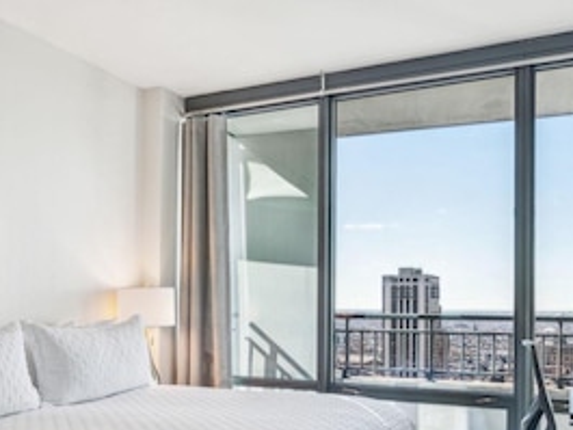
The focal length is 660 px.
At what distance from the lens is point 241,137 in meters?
4.98

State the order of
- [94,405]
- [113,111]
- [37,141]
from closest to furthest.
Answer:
1. [94,405]
2. [37,141]
3. [113,111]

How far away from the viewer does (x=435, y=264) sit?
4329 mm

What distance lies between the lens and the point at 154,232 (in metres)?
4.63

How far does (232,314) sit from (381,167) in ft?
4.75

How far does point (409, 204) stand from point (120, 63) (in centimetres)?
207

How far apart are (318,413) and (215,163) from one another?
97.9 inches

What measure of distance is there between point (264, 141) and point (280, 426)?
282 centimetres

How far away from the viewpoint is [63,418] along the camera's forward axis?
2.62m

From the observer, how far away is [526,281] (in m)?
3.99

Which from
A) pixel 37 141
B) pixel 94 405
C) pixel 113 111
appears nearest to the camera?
pixel 94 405

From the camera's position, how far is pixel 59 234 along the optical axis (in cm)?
390

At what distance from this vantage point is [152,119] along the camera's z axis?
4.77m

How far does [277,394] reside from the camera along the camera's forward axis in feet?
10.7

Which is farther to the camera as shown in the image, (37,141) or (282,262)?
(282,262)

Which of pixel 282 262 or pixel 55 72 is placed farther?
pixel 282 262

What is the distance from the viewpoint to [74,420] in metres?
2.58

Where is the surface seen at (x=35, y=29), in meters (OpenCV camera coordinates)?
(-1.40, -1.01, 3.74)

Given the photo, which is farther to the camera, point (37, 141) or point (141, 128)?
point (141, 128)

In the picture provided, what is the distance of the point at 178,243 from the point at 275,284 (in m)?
0.77

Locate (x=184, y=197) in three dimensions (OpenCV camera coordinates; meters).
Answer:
(-0.75, -0.11, 4.83)

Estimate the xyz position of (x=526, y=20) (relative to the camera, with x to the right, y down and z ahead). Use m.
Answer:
(1.26, -1.01, 3.81)

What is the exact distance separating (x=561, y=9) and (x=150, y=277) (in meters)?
2.94
